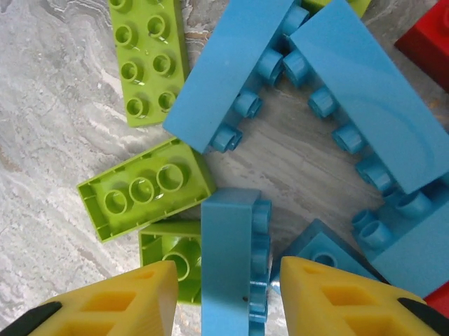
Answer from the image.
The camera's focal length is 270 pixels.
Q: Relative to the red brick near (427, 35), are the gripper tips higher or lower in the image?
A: Lower
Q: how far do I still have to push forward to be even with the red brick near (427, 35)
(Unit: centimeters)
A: 3.1 centimeters
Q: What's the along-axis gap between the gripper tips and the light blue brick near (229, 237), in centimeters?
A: 1.1 centimeters
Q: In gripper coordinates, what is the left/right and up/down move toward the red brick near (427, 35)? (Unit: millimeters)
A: Right by 66 millimeters, up by 73 millimeters
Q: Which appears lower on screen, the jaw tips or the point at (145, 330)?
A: The point at (145, 330)
